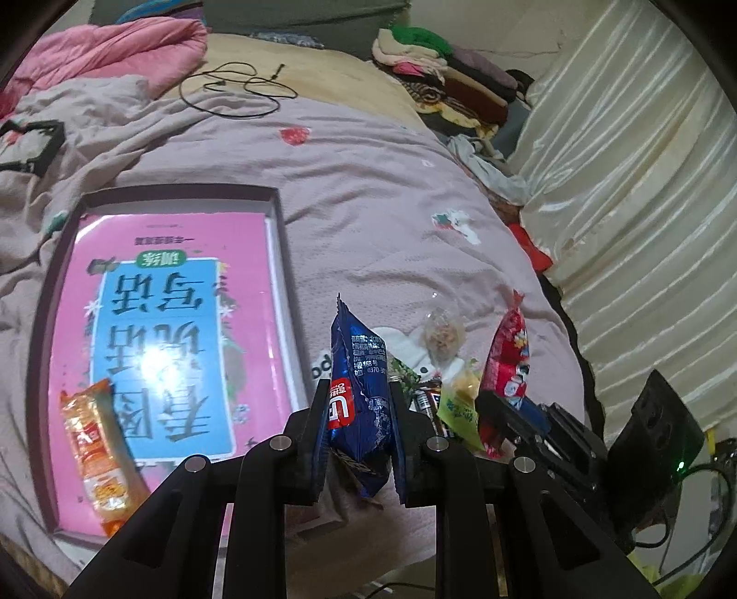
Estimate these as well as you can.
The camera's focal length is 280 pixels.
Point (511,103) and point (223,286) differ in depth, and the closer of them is point (223,286).
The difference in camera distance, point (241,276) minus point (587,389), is -87.0 cm.
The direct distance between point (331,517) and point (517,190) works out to 150.0 cm.
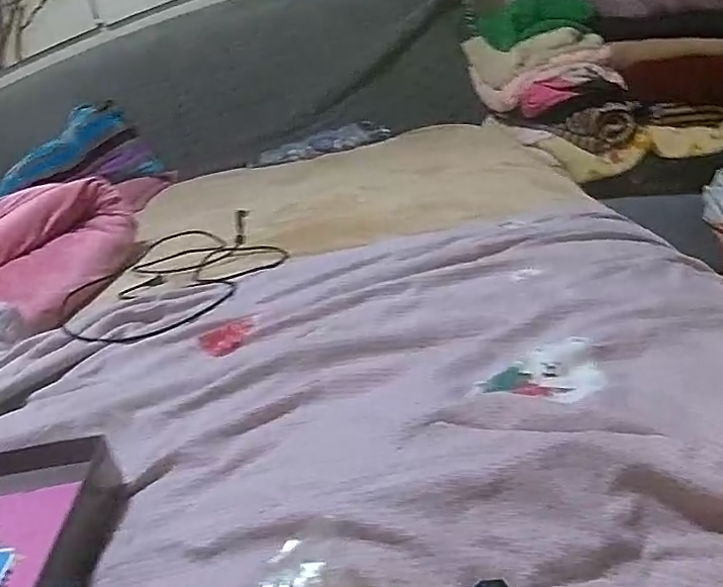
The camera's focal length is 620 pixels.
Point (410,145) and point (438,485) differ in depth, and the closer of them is point (438,485).
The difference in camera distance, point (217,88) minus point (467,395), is 166.8 cm.
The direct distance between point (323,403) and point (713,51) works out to 165.6 cm.
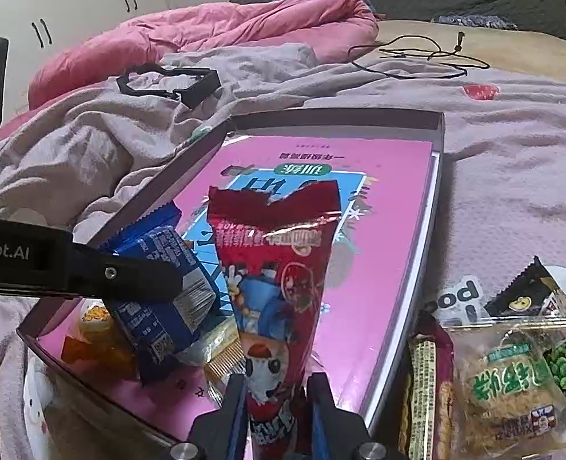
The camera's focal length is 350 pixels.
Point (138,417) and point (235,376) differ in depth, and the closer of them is point (235,376).
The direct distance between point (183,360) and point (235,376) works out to 6.9 cm.
